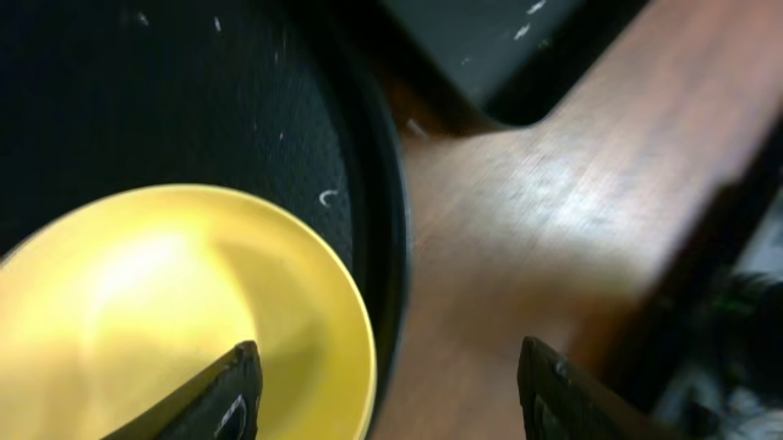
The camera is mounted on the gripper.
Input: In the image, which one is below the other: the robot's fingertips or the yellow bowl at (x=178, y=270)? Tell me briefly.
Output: In the image, the robot's fingertips are below the yellow bowl at (x=178, y=270).
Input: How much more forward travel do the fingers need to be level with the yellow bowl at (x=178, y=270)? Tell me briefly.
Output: Along the tool axis, the yellow bowl at (x=178, y=270) sits beyond the tool tip by 0.059m.
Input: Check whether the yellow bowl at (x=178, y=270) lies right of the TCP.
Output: no
